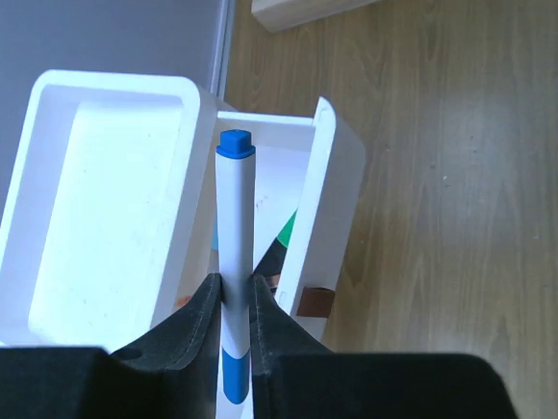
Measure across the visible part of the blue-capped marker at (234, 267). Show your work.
Real size: about 1.2 cm
Edges: (219, 267), (252, 267)
Apparent size = 252 - 219 = 33 px
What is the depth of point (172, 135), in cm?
30.0
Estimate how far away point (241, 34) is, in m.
0.588
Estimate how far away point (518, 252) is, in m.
0.365
